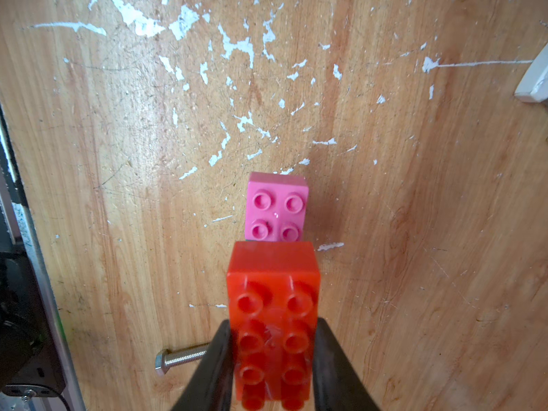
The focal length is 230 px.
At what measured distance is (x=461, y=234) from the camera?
0.249m

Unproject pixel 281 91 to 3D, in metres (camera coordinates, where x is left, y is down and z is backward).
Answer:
(-0.006, -0.089, -0.190)

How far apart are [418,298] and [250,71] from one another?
297 millimetres

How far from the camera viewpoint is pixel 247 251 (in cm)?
9.0

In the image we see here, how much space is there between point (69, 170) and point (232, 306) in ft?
0.715

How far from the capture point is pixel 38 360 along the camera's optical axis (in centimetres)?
25.7

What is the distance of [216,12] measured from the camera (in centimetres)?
16.9

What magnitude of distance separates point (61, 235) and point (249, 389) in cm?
24.6

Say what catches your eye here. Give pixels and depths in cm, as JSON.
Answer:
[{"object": "red brick", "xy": [274, 321], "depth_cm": 8.5}]

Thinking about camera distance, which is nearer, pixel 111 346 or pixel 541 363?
pixel 111 346

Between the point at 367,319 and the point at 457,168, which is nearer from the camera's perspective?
the point at 457,168

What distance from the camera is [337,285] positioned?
10.47 inches

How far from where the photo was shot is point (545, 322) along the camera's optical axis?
30.3cm

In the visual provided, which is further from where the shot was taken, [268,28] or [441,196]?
[441,196]

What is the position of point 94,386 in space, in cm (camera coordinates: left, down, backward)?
(23.7, 22.3, -30.8)

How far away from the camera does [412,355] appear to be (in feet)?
1.036

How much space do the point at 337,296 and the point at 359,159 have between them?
0.151 metres

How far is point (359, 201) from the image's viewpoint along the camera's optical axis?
0.229 meters
